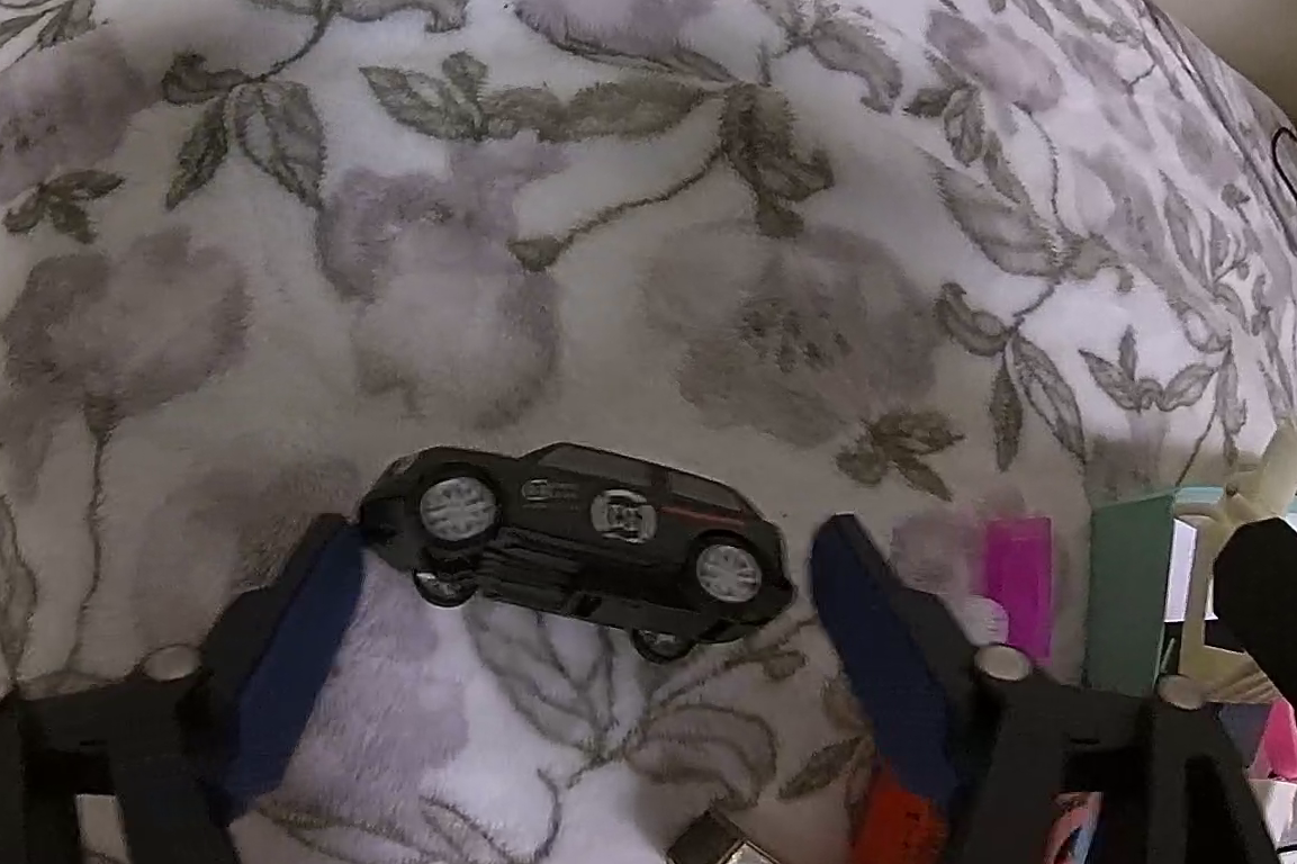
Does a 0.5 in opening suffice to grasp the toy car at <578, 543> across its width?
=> Nope
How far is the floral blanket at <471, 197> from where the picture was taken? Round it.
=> 6 in
